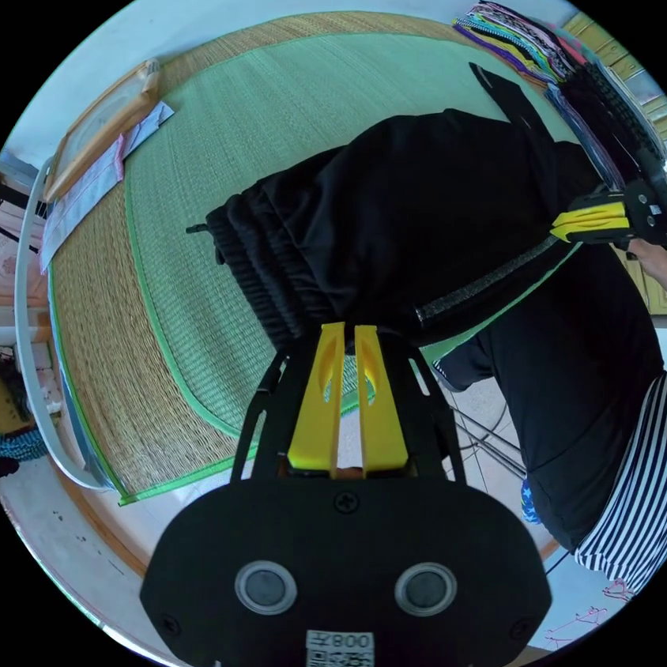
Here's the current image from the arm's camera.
Judging by eye, the surface at (307,463) is sixty-two millimetres from the camera.
Judging by eye, the surface at (201,218) is two hundred thirty-five millimetres from the camera.
Judging by eye, the surface at (181,206) is two hundred thirty-four millimetres from the camera.
